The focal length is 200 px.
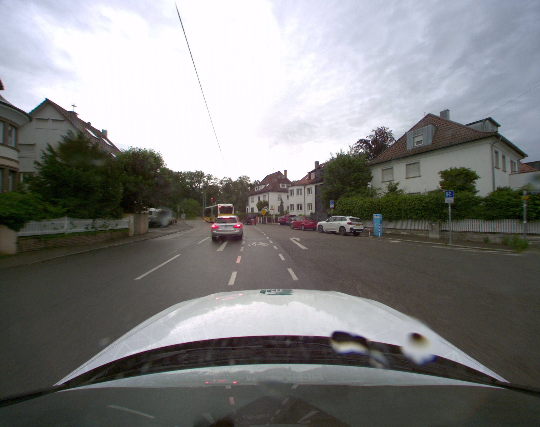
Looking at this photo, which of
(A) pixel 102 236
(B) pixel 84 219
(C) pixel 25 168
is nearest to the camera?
(B) pixel 84 219

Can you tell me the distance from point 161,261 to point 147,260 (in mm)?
595

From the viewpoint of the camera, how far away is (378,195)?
19598 millimetres

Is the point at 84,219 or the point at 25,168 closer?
the point at 84,219

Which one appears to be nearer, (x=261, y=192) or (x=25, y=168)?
(x=25, y=168)

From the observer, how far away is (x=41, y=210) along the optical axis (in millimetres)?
10038

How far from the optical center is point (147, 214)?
18644 millimetres

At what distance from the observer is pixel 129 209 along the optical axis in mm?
16829

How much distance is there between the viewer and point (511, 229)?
1170 centimetres

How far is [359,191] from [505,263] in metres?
16.9

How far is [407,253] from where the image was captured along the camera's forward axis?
745 centimetres

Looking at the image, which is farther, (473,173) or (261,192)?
(261,192)

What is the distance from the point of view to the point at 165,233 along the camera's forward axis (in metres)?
17.3

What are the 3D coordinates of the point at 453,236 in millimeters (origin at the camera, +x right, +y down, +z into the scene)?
(12174, 1651, 13675)

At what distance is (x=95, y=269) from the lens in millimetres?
5577

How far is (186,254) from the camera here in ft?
24.1

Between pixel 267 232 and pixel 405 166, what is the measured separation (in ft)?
54.1

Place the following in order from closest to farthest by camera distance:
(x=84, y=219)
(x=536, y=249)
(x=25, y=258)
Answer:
(x=25, y=258) → (x=536, y=249) → (x=84, y=219)

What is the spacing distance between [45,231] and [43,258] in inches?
112

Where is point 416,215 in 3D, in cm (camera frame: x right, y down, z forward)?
(1086, 25, 1537)

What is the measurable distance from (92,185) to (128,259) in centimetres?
745

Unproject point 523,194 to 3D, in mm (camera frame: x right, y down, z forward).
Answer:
(14107, -998, 11430)

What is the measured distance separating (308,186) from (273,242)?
31.4 metres
